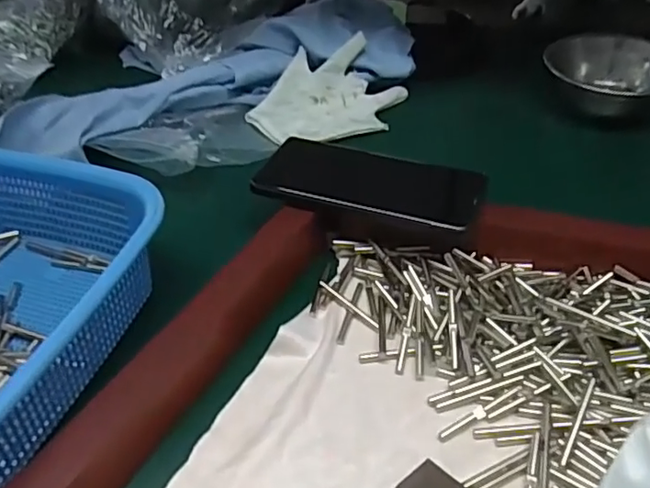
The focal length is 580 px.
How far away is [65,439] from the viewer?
0.907 ft

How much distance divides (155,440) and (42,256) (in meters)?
0.195

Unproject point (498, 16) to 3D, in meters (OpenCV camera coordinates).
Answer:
(0.205, -0.268, 0.688)

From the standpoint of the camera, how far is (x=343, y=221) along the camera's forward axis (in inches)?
17.01

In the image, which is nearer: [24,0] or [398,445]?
[398,445]

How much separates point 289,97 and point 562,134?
28.5cm

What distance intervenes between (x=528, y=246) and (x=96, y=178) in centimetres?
30.1

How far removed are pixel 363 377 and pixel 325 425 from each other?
3.9 centimetres

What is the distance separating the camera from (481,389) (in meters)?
0.334

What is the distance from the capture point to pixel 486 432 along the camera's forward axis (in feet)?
1.053

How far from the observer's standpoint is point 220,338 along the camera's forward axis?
35.1 centimetres

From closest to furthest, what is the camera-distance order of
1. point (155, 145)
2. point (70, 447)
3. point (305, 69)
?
point (70, 447)
point (155, 145)
point (305, 69)

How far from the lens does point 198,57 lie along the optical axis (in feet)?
2.118

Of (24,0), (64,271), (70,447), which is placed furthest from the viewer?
(24,0)

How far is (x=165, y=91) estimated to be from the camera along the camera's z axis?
0.551 meters

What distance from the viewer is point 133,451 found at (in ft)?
0.988

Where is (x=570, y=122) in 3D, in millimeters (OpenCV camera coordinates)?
(255, -126, 605)

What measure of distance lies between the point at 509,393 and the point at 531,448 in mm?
34

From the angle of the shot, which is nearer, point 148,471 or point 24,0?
point 148,471

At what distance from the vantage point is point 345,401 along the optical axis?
0.337m

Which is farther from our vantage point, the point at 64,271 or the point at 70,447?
the point at 64,271

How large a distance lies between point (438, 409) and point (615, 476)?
152mm

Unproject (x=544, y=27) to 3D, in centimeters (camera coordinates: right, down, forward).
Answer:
(25.9, -25.5, 68.6)
